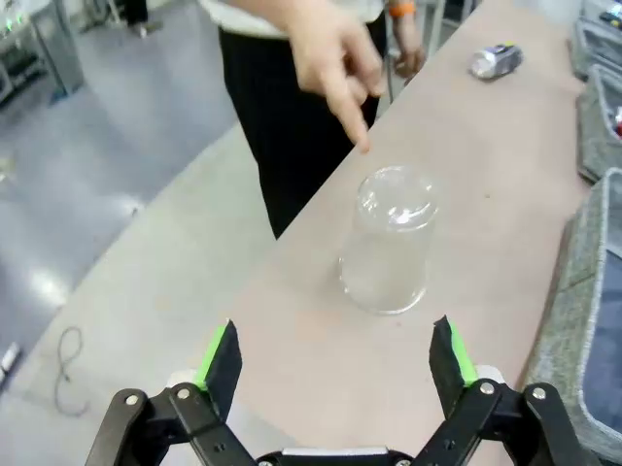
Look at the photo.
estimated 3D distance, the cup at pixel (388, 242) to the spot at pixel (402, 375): 0.12 metres
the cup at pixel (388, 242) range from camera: 0.25 metres
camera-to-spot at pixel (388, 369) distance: 0.28 metres
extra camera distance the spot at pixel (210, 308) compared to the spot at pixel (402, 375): 1.02 metres
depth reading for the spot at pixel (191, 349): 1.20 metres
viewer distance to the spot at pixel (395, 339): 0.30 metres
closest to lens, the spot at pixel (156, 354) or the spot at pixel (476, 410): The spot at pixel (476, 410)
